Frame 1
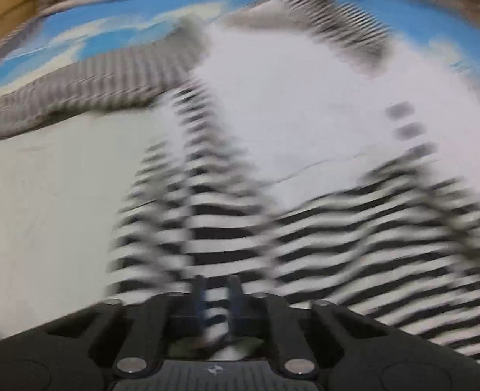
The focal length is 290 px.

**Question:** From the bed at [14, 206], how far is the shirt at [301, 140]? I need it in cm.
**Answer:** 29.1 cm

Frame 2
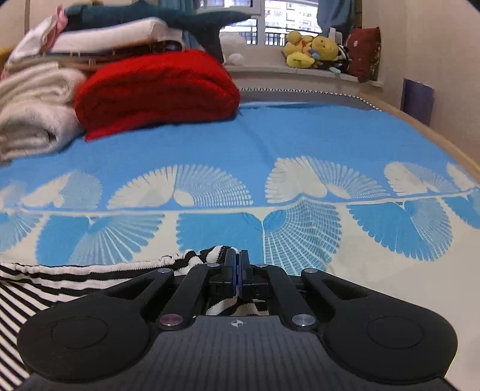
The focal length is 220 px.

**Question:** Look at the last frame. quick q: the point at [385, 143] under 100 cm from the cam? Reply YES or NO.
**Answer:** YES

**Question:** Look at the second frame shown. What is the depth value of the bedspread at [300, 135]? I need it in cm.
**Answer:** 60.3 cm

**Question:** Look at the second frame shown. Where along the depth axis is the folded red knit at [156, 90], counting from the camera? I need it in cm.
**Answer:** 59.9 cm

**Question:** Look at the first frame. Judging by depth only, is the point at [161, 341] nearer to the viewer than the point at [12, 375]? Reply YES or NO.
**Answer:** NO

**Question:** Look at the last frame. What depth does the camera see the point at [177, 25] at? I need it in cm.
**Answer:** 64.4 cm

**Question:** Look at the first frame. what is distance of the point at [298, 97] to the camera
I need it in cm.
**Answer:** 30.6 cm

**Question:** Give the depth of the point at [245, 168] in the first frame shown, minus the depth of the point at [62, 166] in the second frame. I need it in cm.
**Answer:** -28.2 cm

